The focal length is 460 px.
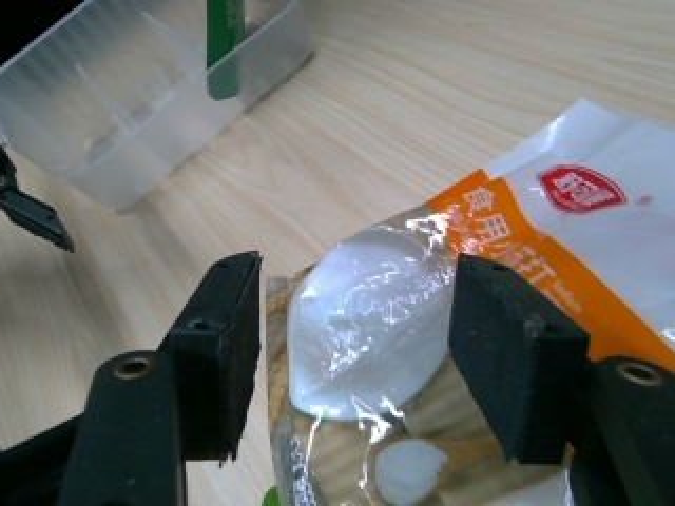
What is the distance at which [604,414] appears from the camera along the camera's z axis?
6.3 centimetres

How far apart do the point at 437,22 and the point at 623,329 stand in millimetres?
286

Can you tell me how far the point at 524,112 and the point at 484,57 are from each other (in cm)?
6.1

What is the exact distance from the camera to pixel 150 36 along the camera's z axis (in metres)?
0.409

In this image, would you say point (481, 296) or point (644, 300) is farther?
point (644, 300)

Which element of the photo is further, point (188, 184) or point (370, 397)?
point (188, 184)

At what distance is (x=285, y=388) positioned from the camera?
0.202 metres

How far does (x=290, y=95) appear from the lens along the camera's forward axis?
36.1 centimetres

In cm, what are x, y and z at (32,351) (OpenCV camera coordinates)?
(-21.3, 6.9, 30.8)

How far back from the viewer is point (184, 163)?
0.362 metres

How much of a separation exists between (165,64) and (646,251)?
1.380ft

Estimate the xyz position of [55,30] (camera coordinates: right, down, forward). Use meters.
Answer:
(-0.234, -0.185, 0.366)

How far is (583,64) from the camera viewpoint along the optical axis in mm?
277

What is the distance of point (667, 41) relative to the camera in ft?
0.873

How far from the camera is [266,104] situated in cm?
36.6

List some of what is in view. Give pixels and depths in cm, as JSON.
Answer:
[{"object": "white bulge", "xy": [368, 317], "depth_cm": 19.5}]

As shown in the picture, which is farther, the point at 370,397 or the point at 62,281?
the point at 62,281

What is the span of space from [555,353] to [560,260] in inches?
4.37
